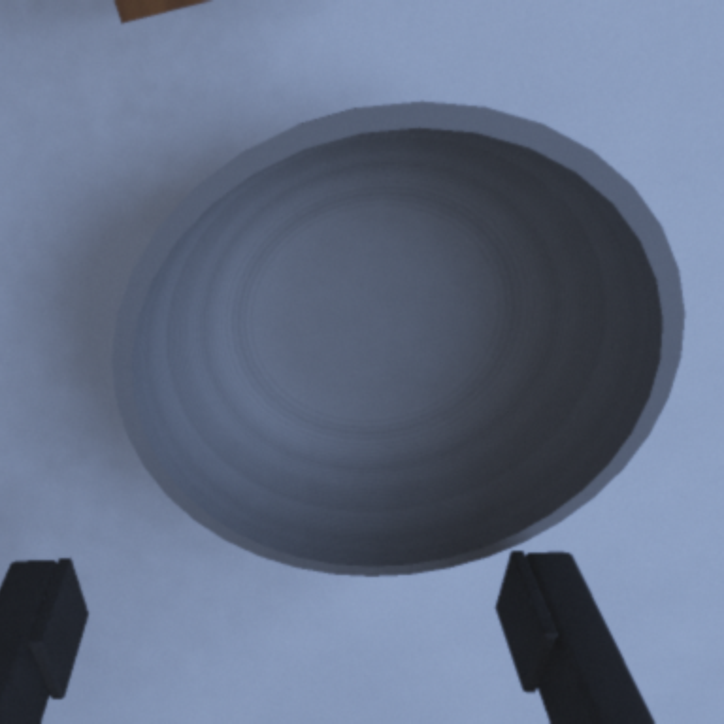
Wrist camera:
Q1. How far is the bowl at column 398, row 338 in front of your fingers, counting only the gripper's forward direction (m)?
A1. About 0.027 m along the axis.

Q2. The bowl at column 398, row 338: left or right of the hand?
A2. Right, as far as I can tell.

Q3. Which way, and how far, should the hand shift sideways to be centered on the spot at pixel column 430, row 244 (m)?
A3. Approximately 0.025 m to the right.

